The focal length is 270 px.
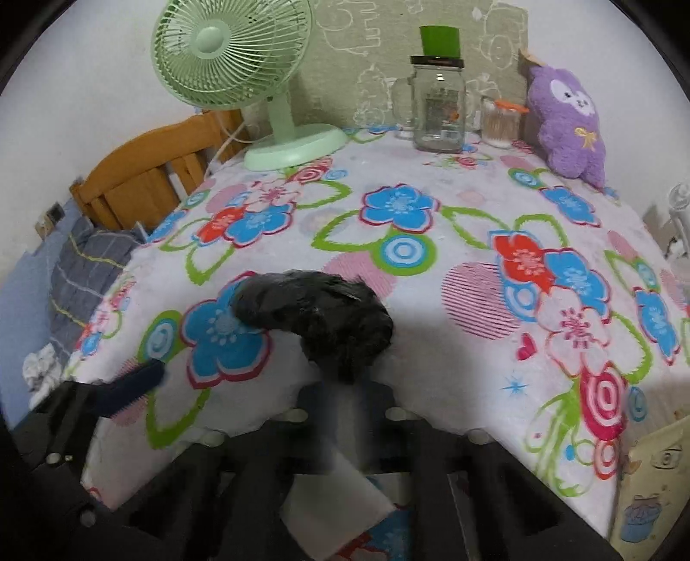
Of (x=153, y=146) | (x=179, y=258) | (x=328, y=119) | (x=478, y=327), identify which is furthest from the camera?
(x=153, y=146)

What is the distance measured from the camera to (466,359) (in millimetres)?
133

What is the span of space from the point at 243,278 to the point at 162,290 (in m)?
0.093

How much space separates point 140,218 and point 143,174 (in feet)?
0.620

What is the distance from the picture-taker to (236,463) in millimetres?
64

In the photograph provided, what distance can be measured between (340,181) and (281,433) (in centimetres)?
26.8

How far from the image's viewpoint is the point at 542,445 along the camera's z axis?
92mm

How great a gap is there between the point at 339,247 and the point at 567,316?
18.1cm

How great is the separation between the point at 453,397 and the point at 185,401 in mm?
159

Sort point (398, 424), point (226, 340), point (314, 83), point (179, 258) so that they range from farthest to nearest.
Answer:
point (314, 83) > point (179, 258) > point (226, 340) > point (398, 424)

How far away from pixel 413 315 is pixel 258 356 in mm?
97

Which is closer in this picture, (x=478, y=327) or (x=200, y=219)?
(x=478, y=327)

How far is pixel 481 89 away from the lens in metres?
0.309

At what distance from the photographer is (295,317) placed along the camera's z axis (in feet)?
0.429

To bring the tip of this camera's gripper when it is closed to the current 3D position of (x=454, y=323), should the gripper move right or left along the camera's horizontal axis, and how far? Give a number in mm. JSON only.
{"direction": "right", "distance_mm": 66}

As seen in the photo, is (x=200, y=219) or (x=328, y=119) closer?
(x=200, y=219)

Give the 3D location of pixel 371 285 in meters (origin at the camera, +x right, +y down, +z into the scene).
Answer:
(0.019, -0.007, 0.177)

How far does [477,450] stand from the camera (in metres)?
0.063

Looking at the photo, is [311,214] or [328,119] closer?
[311,214]

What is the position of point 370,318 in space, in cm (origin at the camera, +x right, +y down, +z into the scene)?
(1.3, 1.1, 12.7)

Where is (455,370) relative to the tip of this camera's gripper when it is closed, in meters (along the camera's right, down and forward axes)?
(0.059, 0.003, 0.002)

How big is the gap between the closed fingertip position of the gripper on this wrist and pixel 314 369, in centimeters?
2.3

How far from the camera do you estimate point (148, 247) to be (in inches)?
10.62

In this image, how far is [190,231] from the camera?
267 millimetres

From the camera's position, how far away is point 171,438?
0.122 metres

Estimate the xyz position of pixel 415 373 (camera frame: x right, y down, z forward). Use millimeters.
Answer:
(38, 41, 134)

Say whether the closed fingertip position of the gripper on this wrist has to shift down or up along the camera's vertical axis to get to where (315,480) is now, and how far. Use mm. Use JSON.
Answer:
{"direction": "down", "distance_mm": 40}
